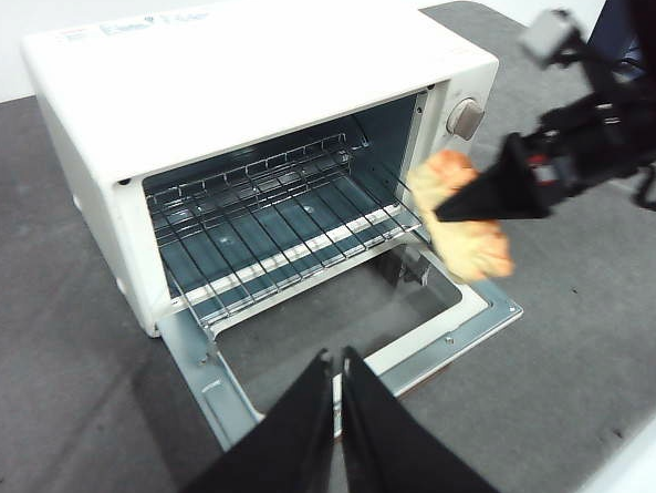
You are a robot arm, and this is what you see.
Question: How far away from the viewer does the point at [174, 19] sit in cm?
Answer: 44.3 centimetres

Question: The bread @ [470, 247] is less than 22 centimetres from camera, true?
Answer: No

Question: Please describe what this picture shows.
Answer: A black robot gripper holds a piece of bread beside an open white toaster oven with an empty wire rack, on a dark grey surface.

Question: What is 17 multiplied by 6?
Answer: 17 multiplied by 6 is 102.

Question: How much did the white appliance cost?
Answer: The photo can't show what it cost, so I can't tell.

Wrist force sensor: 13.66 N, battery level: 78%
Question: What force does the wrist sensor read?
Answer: 13.66 N

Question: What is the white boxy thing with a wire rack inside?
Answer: A toaster oven

